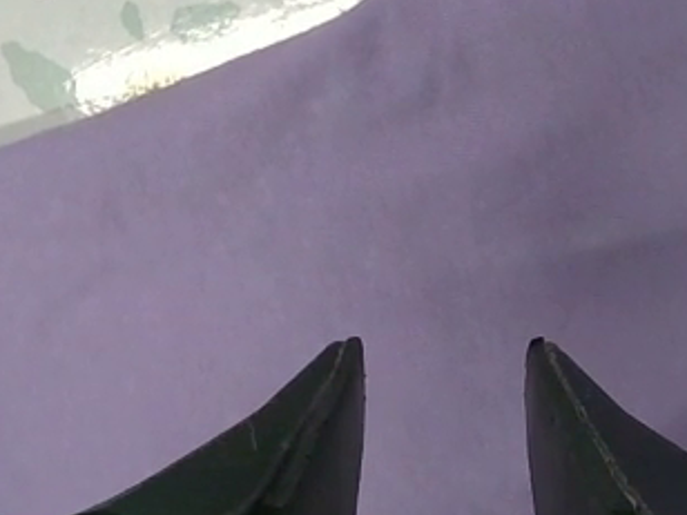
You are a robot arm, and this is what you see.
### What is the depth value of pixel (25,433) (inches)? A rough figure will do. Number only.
10

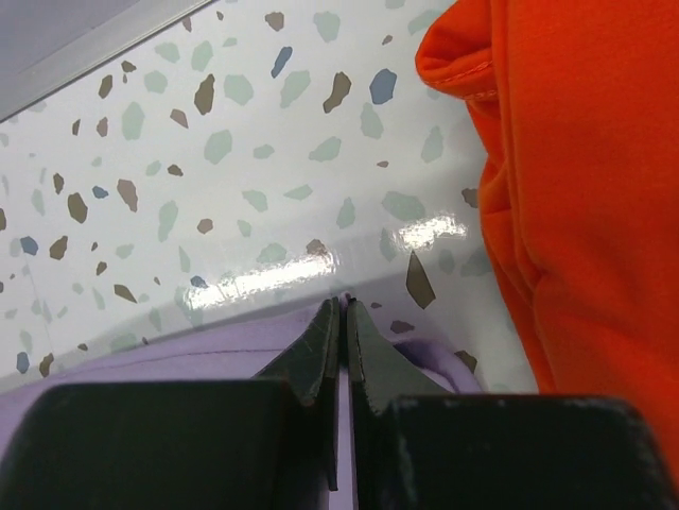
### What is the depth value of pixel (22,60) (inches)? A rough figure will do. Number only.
10

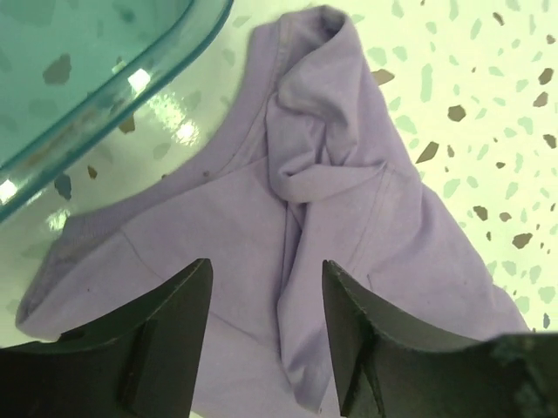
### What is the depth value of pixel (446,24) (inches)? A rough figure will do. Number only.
11

